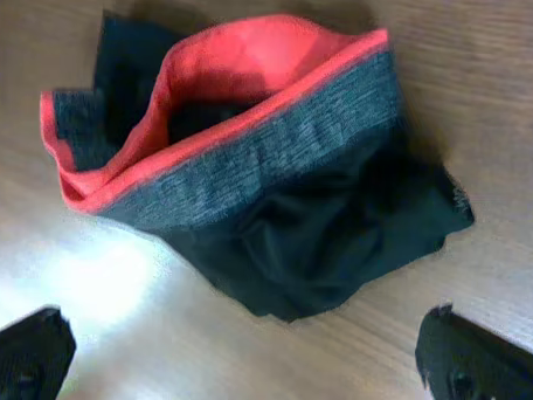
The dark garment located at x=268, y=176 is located 0.120 m from the end effector's fingertips.
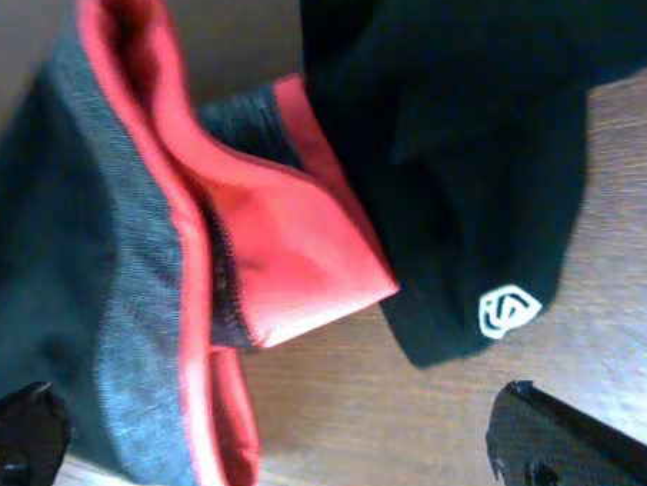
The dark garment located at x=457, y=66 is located 0.094 m from the end effector's fingertips.
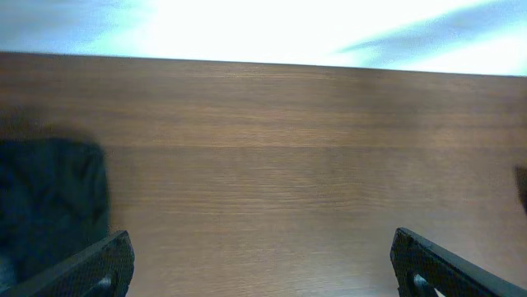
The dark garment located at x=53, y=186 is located 0.342 m from the end effector's fingertips.
